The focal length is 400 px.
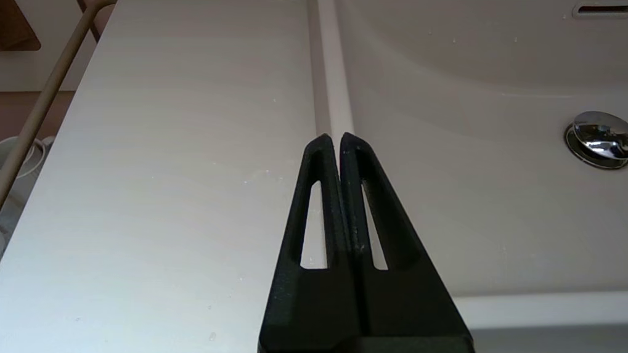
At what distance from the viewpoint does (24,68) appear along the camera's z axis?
62.4 centimetres

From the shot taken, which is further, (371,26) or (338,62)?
(371,26)

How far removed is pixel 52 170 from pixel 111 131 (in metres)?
0.054

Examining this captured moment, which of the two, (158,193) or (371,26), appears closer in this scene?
(158,193)

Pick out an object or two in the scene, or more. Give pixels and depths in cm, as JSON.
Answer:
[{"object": "smooth off-white worktop", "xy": [171, 154], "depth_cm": 31.6}]

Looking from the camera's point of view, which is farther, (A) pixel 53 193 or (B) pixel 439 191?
(B) pixel 439 191

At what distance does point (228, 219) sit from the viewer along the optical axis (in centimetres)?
28.4

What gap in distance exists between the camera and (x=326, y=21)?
0.346 metres

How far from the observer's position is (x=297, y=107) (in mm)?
358

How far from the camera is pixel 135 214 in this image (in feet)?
0.920

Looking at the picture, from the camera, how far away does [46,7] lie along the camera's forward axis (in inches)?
21.05

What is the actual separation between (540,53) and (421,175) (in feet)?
0.714

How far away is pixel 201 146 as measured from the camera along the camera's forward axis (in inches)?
12.73

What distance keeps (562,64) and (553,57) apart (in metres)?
0.016

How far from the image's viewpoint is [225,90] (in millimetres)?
367

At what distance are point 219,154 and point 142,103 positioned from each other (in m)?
0.095

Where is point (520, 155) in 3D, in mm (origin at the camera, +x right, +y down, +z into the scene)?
(215, -22, 419)

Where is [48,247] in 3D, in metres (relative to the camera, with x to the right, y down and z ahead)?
(-0.180, 0.049, 0.261)
